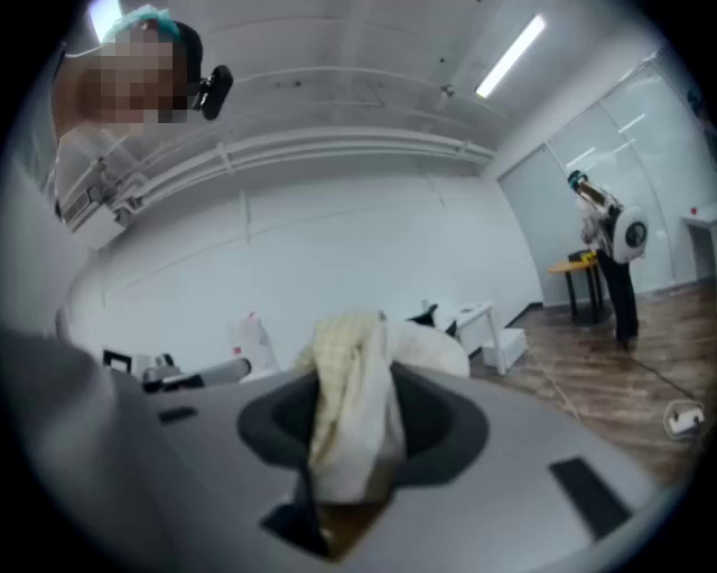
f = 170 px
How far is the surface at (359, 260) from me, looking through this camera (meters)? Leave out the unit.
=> 1.74
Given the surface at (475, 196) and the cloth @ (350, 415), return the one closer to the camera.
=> cloth @ (350, 415)
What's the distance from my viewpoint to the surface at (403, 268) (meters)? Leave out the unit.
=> 1.85
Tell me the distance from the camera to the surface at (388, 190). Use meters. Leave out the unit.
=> 2.02
